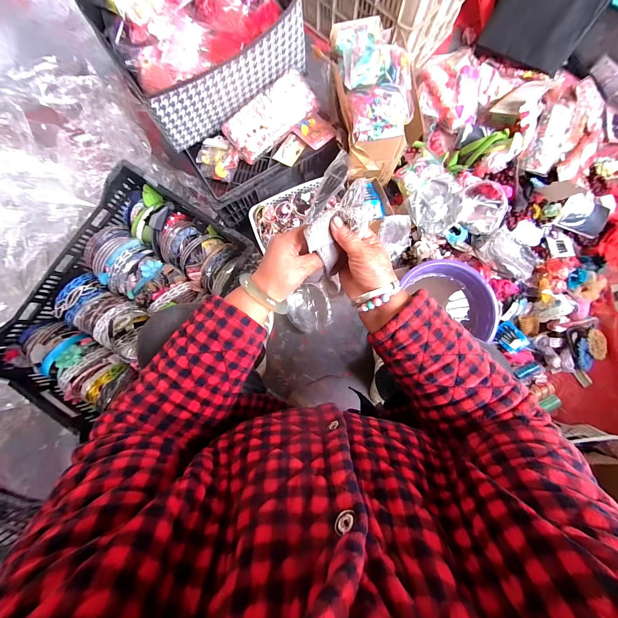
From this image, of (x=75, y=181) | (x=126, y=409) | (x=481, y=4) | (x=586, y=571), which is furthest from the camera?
(x=481, y=4)

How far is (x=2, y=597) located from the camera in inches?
5.52

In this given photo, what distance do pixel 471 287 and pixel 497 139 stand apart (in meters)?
0.445

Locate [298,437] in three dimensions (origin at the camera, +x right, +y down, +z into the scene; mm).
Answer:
(-10, 125, 255)

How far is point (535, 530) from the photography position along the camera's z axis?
6.20 inches

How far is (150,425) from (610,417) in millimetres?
1203

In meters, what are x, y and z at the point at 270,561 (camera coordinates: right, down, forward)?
(-0.022, 0.147, 0.151)

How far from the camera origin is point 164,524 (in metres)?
0.167

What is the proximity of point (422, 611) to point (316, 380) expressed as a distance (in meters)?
0.691

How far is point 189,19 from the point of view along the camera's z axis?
54.0 centimetres

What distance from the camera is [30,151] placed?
29.92 inches

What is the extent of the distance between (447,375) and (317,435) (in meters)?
0.158

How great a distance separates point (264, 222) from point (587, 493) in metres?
0.778

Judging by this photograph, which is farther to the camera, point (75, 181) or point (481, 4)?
point (481, 4)

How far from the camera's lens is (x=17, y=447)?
33.60 inches

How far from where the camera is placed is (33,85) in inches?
32.68

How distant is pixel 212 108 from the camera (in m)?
0.607

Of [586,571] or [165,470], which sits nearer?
[586,571]

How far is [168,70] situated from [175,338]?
0.591 metres

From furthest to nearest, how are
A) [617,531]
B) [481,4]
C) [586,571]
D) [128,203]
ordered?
[481,4], [128,203], [617,531], [586,571]

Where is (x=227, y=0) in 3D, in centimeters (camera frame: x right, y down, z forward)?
(-17.1, -64.6, 54.5)

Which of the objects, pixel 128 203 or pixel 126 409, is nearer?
pixel 126 409

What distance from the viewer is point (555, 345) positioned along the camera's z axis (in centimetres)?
76.2
